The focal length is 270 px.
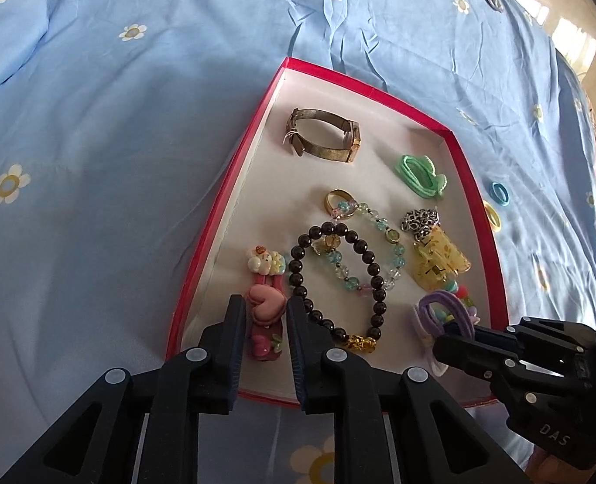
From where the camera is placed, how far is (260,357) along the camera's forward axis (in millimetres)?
112

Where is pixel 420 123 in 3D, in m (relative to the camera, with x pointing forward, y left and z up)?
(0.269, -0.146, 0.135)

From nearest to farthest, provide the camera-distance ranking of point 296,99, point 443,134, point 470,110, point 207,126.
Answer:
point 207,126, point 296,99, point 443,134, point 470,110

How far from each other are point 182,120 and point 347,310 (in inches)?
7.72

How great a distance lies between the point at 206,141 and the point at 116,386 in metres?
0.182

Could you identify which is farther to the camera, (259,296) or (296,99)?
(296,99)

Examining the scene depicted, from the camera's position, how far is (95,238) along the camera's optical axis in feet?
0.438

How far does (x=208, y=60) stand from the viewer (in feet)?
0.886

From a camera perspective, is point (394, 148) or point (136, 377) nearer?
point (136, 377)

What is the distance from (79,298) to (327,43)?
0.458 meters

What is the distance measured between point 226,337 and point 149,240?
3.53 inches

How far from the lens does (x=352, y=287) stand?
15.1 centimetres

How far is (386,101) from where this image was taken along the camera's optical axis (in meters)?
0.258

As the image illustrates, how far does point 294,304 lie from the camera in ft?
0.364

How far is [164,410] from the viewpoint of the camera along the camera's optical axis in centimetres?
5.1

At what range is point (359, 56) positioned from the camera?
359 millimetres

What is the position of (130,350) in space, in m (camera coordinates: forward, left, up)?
(0.107, 0.081, -0.055)

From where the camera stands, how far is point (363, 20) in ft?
1.099

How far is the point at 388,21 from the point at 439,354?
511 mm

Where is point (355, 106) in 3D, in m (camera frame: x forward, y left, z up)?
(0.262, -0.066, 0.146)

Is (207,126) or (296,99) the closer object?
(207,126)

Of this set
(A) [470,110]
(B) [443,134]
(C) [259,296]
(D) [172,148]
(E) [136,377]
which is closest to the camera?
(E) [136,377]

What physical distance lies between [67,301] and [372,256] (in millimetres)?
180
